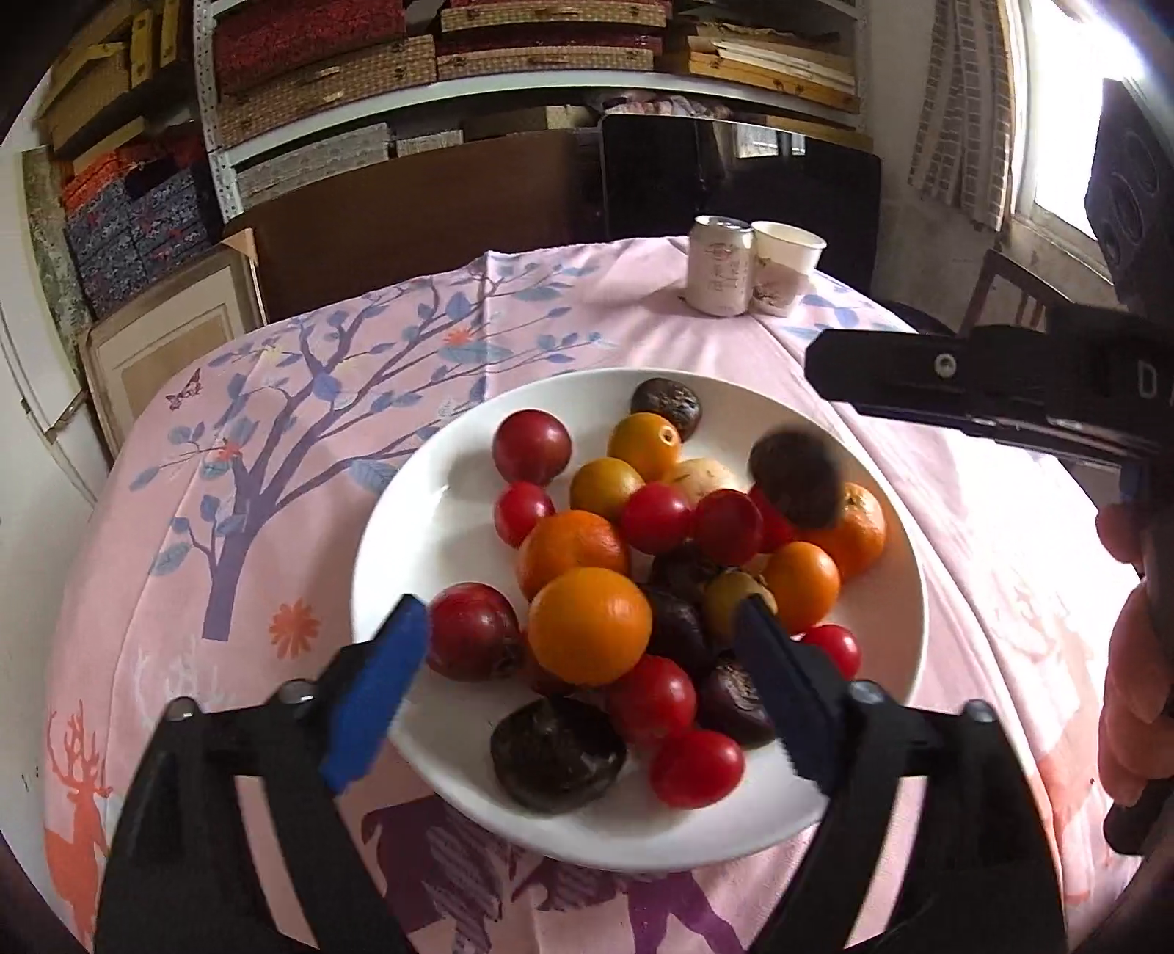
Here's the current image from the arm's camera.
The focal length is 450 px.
1. From the camera's viewpoint, should the orange at column 588, row 627 be moved left or right to close the sideways gap to the paper cup?
right
2. Poking the orange at column 588, row 627 so it drifts away from the paper cup: left or right side, as the camera sees it?
right
3. Is the claim 'the orange at column 588, row 627 is nearer the camera than the paper cup' false?
no
4. If the robot grabbed at the view's centre and missed the pink deer-print cloth at column 210, row 584, on which side of the pink deer-print cloth at column 210, row 584 did that attempt land, left or right?
right
5. Where would you grab the pink deer-print cloth at column 210, row 584, its right or left side, to pull it out toward the nearest side edge of the image?
left
